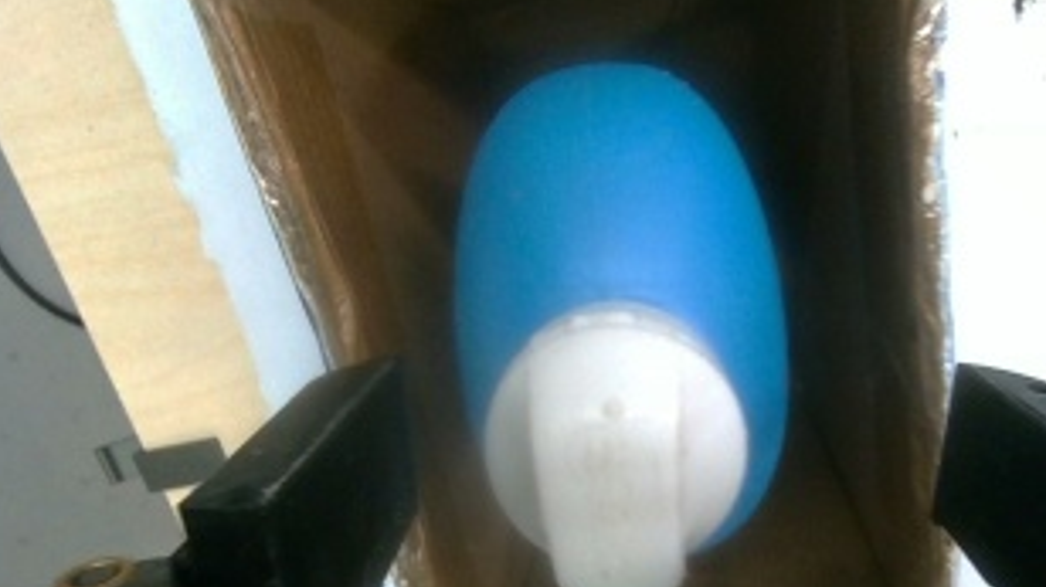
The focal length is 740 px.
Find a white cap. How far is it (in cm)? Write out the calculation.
Pixel: (612, 419)
Opposite edges: (535, 336), (692, 549)
Size in pixels = √((692 − 535)² + (549 − 336)²) = 265 px
Physical size ≈ 3.2 cm
Distance = focal length × physical size / size in pixels = 740 × 3.2 / 265 = 8.9 cm
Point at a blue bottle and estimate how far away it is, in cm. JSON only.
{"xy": [619, 286], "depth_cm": 10.0}
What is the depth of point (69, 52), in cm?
28.9
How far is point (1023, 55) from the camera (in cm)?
24.4
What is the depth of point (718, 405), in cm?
8.7
